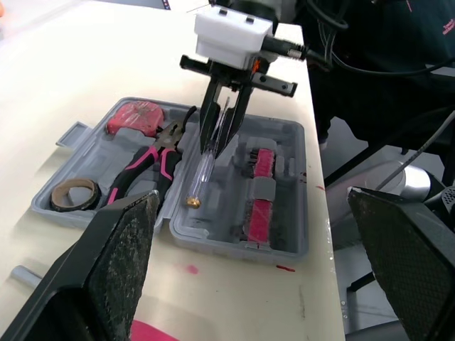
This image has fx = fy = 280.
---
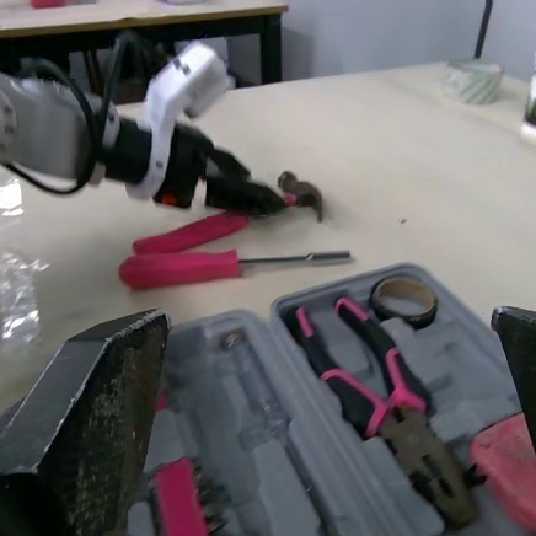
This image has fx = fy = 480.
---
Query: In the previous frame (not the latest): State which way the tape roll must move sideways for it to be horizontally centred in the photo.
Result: Right
